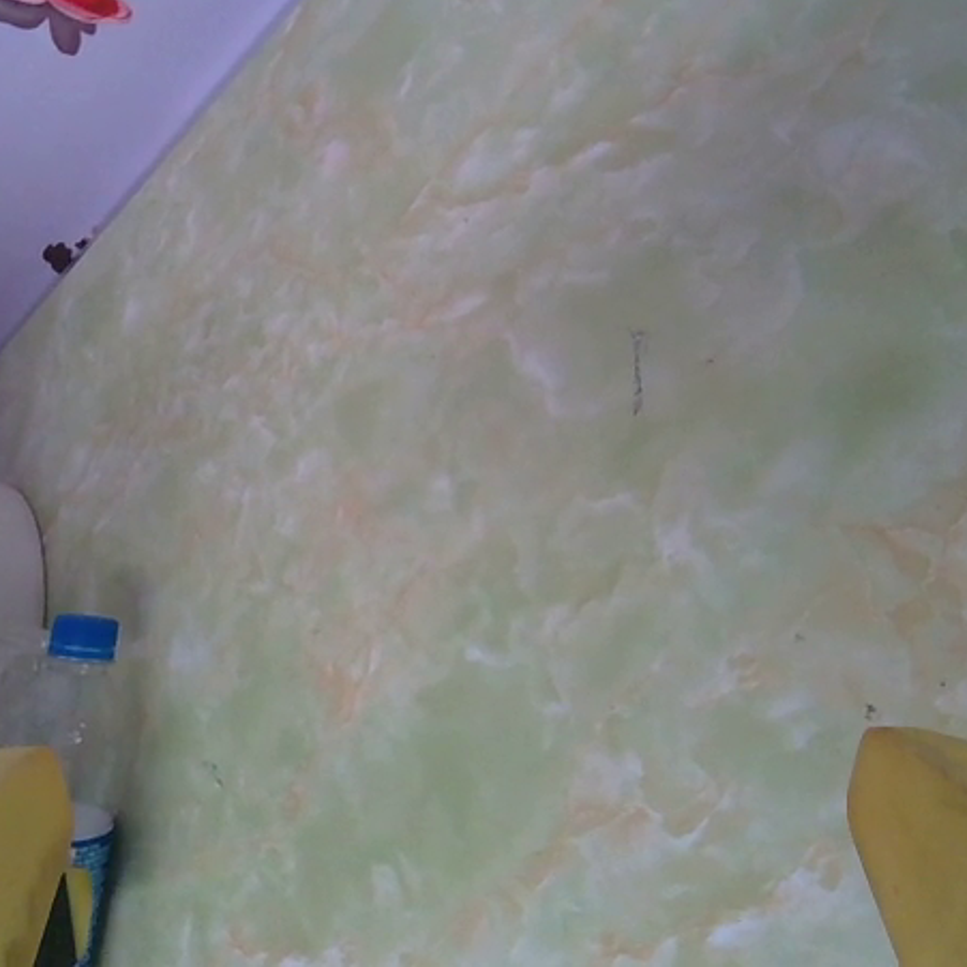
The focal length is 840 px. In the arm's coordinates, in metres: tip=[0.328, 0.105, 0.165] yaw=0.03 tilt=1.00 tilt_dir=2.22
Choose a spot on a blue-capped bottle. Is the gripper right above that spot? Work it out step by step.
Blue-capped bottle: pixel (78, 678)
Where the gripper would land: (876, 745)
Offset right in the picture ≈ -0.355 m
Offset up in the picture ≈ 0.034 m
Picture right, in the arm's axes = (cos(yaw), sin(yaw)) = (cos(0.03), sin(0.03)) = (1.000, 0.030)
Picture up, in the arm's axes = (-sin(yaw), cos(yaw)) = (-0.030, 1.000)
Move = offset right × picture right + offset up × picture up = -0.355 × (1.000, 0.030) + 0.034 × (-0.030, 1.000) = (-0.356, 0.023) m
Goal = tip + move = (0.328, 0.105) + (-0.356, 0.023) = (-0.028, 0.128) m
Distance to move = √((-0.356)² + 0.023²) = 0.357 m
Lined up (within 0.02 m)? 0.357 ≥ 0.02, so no
